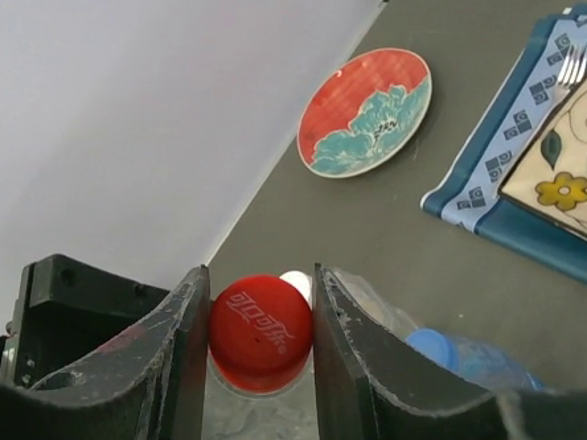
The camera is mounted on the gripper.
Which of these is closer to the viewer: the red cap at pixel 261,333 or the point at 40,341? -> the red cap at pixel 261,333
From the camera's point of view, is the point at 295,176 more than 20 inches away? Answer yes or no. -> yes
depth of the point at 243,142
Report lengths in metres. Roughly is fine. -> roughly 0.87 metres
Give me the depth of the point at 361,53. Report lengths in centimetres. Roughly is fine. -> roughly 84 centimetres
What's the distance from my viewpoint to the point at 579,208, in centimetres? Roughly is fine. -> roughly 51 centimetres
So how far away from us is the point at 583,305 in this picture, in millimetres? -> roughly 482 millimetres
